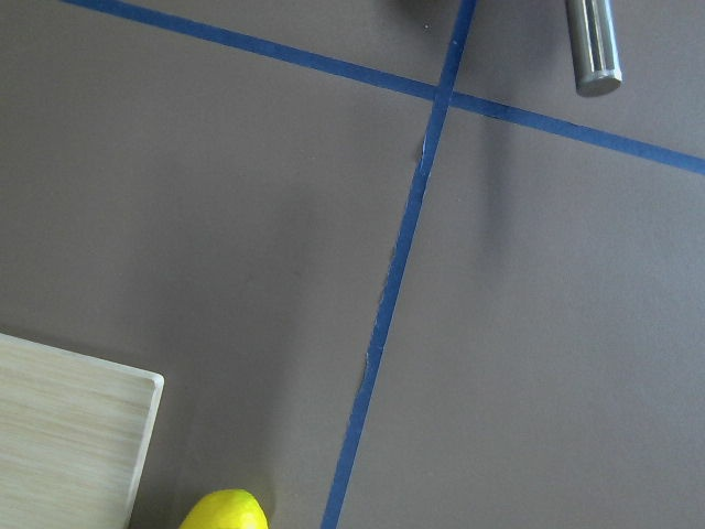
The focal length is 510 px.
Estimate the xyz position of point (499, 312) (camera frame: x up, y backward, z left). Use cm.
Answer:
(-3.3, -34.0, -9.7)

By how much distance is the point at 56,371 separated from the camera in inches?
12.64

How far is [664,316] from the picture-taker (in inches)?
13.50

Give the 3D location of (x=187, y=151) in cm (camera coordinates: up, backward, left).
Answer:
(7.4, -33.7, 11.0)

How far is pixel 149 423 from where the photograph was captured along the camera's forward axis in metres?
0.325

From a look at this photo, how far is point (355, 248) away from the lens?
1.110 ft

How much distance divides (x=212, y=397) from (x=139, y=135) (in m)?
0.179

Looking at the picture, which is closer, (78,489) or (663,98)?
(78,489)

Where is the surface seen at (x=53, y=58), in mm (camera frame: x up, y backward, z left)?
(135, -335, 199)

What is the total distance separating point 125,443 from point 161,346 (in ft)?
0.209

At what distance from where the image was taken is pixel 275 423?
33.6 centimetres

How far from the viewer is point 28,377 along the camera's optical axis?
0.320 metres

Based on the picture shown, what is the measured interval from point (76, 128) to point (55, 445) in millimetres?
205

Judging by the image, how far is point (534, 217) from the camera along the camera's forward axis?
34.1cm

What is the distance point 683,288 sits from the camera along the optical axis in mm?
344

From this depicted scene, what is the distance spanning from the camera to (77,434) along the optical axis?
0.321 metres

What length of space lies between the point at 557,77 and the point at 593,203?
3.46 inches

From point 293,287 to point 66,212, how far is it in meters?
0.157

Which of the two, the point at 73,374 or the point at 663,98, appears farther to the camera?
the point at 663,98

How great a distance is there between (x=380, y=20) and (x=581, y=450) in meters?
0.317

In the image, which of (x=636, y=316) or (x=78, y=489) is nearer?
(x=78, y=489)
